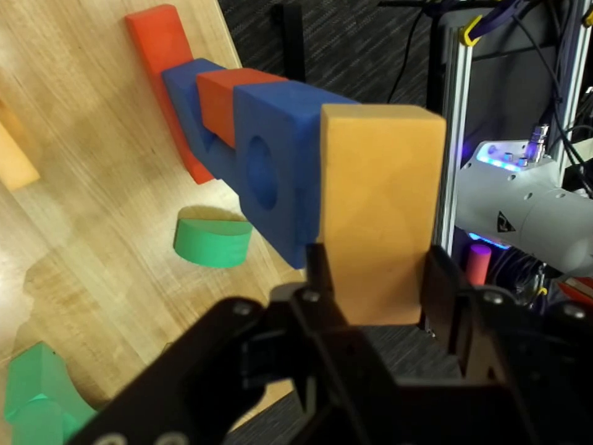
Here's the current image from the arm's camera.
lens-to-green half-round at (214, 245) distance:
45.9cm.
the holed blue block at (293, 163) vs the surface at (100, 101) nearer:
The holed blue block at (293, 163).
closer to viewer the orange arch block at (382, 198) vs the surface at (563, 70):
The orange arch block at (382, 198).
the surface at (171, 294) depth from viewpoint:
50.7cm.
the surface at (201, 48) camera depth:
41.3cm.
